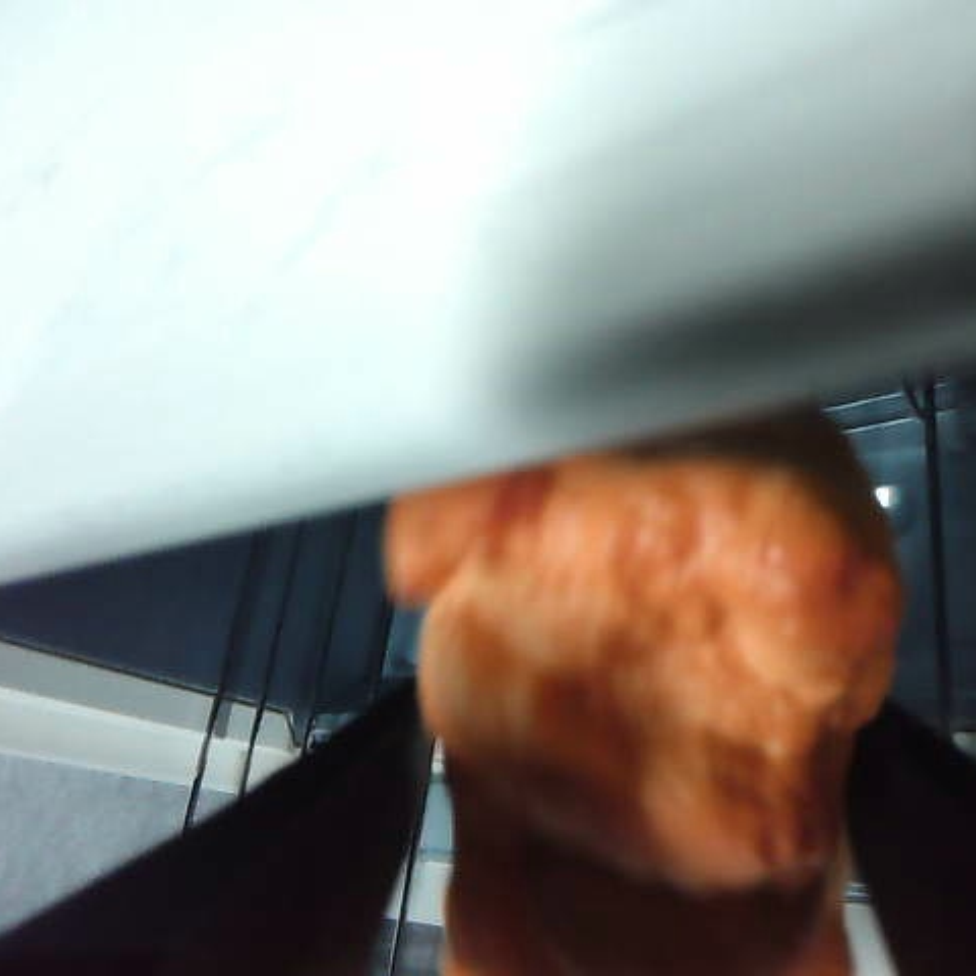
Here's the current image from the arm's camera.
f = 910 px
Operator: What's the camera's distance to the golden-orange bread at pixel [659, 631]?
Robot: 8.5cm
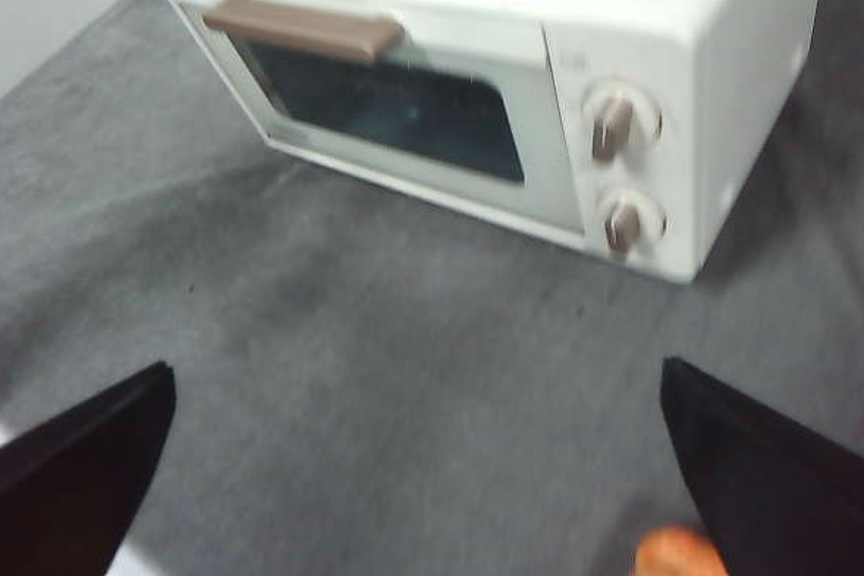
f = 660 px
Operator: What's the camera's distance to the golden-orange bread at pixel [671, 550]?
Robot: 29.9cm
